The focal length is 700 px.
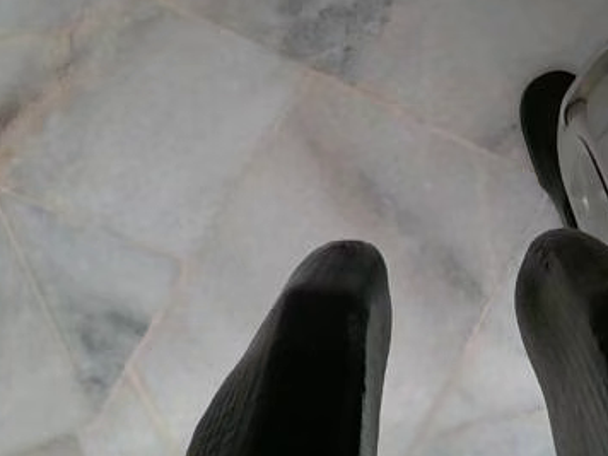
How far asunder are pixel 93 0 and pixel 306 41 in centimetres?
21.9

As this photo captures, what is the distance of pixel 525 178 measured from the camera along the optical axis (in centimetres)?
61.3

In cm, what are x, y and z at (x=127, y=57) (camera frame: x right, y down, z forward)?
(-17.0, -16.7, 70.3)

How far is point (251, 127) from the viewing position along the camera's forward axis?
67.7 cm

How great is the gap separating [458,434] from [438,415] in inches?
1.08

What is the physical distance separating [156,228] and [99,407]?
0.680 ft

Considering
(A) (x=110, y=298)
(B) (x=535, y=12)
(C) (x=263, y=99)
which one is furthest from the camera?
(A) (x=110, y=298)

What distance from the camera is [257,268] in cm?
69.8

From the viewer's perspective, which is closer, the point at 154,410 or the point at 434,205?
the point at 434,205

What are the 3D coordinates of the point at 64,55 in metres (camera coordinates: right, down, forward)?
(-0.235, -0.172, 0.722)

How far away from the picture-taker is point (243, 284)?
704mm

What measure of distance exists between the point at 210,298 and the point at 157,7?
0.943 ft

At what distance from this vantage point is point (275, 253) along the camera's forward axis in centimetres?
69.0

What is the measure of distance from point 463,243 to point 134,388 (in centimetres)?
37.7

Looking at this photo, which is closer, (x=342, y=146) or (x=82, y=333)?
(x=342, y=146)

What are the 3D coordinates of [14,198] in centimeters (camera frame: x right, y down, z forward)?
(-29.5, -3.1, 76.2)

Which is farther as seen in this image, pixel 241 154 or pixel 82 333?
pixel 82 333

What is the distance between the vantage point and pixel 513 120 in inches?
23.96

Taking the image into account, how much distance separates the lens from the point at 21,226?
765 mm

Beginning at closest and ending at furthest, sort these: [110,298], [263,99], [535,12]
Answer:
[535,12] → [263,99] → [110,298]

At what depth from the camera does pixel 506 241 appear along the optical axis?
627 millimetres

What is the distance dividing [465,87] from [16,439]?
24.03 inches

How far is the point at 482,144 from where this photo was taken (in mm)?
619
